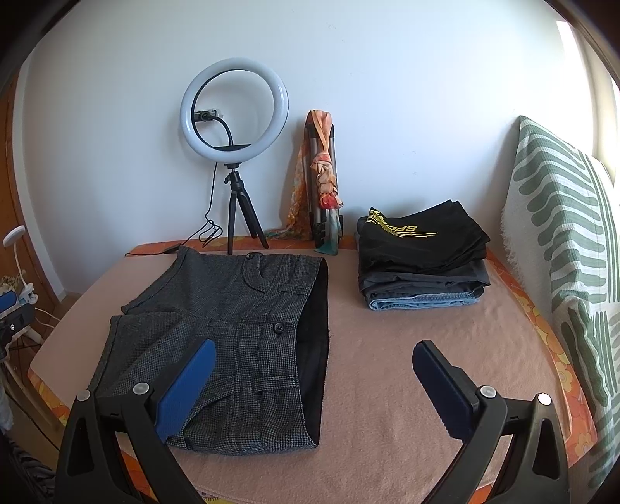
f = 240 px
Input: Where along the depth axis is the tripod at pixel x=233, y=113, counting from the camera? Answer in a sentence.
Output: It's roughly 47.8 cm from the lens.
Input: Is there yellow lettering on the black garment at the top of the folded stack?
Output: Yes, there is.
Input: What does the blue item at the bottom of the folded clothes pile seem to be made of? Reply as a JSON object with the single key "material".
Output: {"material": "denim"}
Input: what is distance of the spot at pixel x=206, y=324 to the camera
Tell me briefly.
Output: Somewhere near 33.9 cm.
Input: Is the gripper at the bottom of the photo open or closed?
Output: The gripper is open.
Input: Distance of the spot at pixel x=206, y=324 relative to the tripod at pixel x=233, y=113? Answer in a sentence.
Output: They're about 49.0 cm apart.
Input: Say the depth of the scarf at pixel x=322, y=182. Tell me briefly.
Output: Looks like 46.7 cm.
